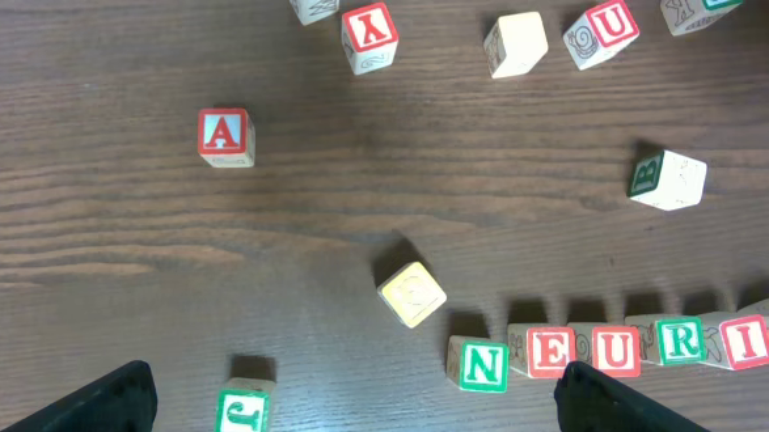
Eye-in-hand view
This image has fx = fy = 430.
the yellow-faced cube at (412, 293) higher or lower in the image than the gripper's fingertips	higher
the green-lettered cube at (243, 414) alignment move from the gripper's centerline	left: 6.4 cm; down: 13.1 cm
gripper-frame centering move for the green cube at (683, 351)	right: 20.3 cm; down: 10.5 cm
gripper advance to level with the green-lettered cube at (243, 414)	10.6 cm
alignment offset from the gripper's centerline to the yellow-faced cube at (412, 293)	right: 3.6 cm; down: 7.4 cm
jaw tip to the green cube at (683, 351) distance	26.3 cm
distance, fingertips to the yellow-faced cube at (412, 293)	16.9 cm
